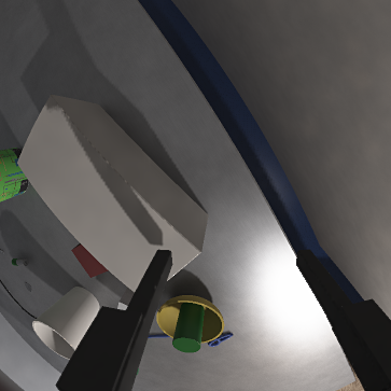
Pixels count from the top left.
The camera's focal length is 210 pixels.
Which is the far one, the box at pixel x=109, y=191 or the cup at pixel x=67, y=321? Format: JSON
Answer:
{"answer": "cup"}
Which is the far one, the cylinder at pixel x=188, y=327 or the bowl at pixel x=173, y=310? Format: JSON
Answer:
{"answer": "bowl"}
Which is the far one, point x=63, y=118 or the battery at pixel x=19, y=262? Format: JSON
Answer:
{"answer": "battery at pixel x=19, y=262"}
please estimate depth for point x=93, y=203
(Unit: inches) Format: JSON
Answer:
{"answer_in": 6.4}
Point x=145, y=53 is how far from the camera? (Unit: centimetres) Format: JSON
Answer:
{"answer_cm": 20.6}
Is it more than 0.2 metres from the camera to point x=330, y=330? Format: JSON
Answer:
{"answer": true}
